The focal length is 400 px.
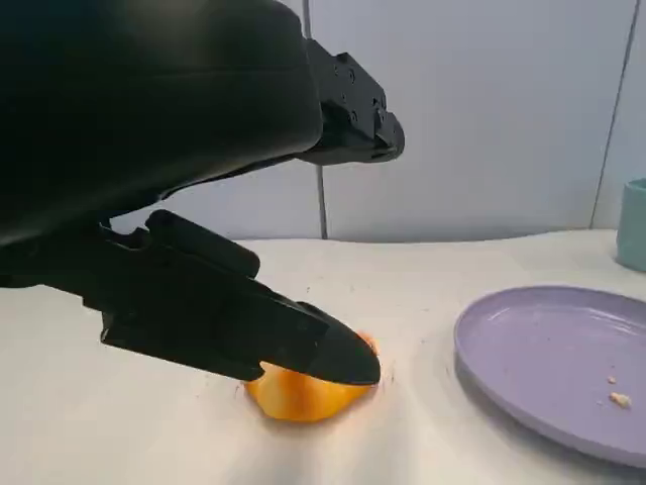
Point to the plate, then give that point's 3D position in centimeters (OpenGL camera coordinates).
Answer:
(525, 354), at (16.4, -9.2, -32.8)

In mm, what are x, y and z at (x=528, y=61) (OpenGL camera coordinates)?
(253, 232, -497)

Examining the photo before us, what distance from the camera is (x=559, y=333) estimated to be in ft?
1.144

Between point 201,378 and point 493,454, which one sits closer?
point 493,454

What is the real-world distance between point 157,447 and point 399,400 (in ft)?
0.584

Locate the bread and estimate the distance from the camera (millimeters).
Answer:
(304,395), 278 millimeters

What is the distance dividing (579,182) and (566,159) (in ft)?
0.139

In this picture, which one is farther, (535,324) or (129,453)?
(535,324)

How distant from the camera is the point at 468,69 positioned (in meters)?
0.508

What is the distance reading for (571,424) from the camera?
0.261m

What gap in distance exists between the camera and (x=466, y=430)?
0.892ft

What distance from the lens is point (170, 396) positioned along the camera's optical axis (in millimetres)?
325

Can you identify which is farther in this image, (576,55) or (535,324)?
(576,55)

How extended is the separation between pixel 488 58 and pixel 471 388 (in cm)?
40.9

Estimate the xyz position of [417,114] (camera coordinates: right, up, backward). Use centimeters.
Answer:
(12.1, 17.6, -53.9)

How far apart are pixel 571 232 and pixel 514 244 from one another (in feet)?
0.327

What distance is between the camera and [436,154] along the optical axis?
560 millimetres

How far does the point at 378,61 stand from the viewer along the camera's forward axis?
515mm

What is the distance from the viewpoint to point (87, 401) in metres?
0.327
